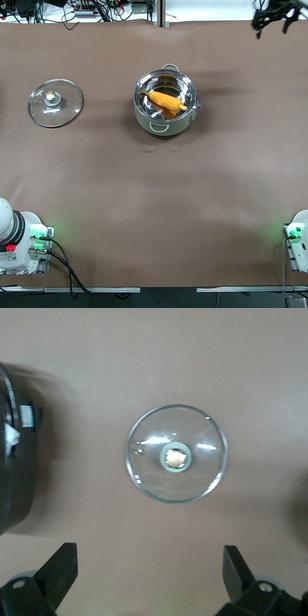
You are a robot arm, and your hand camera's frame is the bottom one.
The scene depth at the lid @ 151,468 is 60.3 cm.
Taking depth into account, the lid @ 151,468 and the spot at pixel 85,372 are 27.0 cm apart.
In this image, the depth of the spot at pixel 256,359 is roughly 55.2 cm.
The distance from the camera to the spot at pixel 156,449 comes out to 59.6 cm.
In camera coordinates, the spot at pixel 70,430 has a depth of 60.6 cm.
